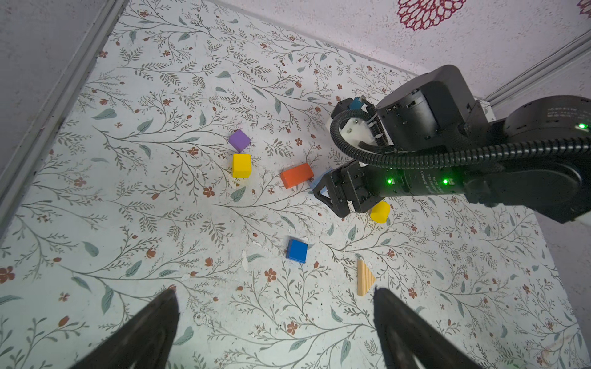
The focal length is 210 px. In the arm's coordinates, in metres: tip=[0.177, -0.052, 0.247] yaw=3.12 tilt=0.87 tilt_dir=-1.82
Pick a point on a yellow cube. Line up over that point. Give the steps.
Yellow cube: pixel (241, 162)
Where the gripper would land: (233, 280)
Error right in the image ≈ -0.002 m
Error up in the image ≈ 0.174 m
Image right, in the arm's axes = (cos(yaw), sin(yaw)) = (cos(3.12), sin(3.12)) = (-1.000, 0.022)
Image up, in the arm's axes = (-sin(yaw), cos(yaw)) = (-0.022, -1.000)
Move = error right · image right + error up · image up = -0.002 · (-1.000, 0.022) + 0.174 · (-0.022, -1.000) = (-0.002, -0.174) m
Goal = tip + move = (0.177, -0.052) + (-0.002, -0.174) = (0.175, -0.226) m
Distance to move = √((-0.002)² + (-0.174)²) = 0.174 m
Lined up already (within 0.02 m)? 0.174 ≥ 0.02, so no
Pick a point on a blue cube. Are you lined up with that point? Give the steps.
Blue cube: pixel (296, 247)
Where the gripper would land: (233, 280)
Error right in the image ≈ 0.098 m
Error up in the image ≈ 0.044 m
Image right, in the arm's axes = (cos(yaw), sin(yaw)) = (cos(3.12), sin(3.12)) = (-1.000, 0.022)
Image up, in the arm's axes = (-sin(yaw), cos(yaw)) = (-0.022, -1.000)
Move = error right · image right + error up · image up = 0.098 · (-1.000, 0.022) + 0.044 · (-0.022, -1.000) = (-0.099, -0.042) m
Goal = tip + move = (0.177, -0.052) + (-0.099, -0.042) = (0.078, -0.094) m
Distance to move = √((-0.099)² + (-0.042)²) = 0.108 m
Lined up (within 0.02 m)? 0.108 ≥ 0.02, so no
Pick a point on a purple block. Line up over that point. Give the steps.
Purple block: pixel (239, 140)
Where the gripper would land: (233, 280)
Error right in the image ≈ -0.007 m, after correcting for the viewing angle (in raw pixels, the point is right of the landing spot)
Error up in the image ≈ 0.222 m
Image right, in the arm's axes = (cos(yaw), sin(yaw)) = (cos(3.12), sin(3.12)) = (-1.000, 0.022)
Image up, in the arm's axes = (-sin(yaw), cos(yaw)) = (-0.022, -1.000)
Move = error right · image right + error up · image up = -0.007 · (-1.000, 0.022) + 0.222 · (-0.022, -1.000) = (0.002, -0.222) m
Goal = tip + move = (0.177, -0.052) + (0.002, -0.222) = (0.179, -0.274) m
Distance to move = √(0.002² + (-0.222)²) = 0.222 m
Lined up already (within 0.02 m)? 0.222 ≥ 0.02, so no
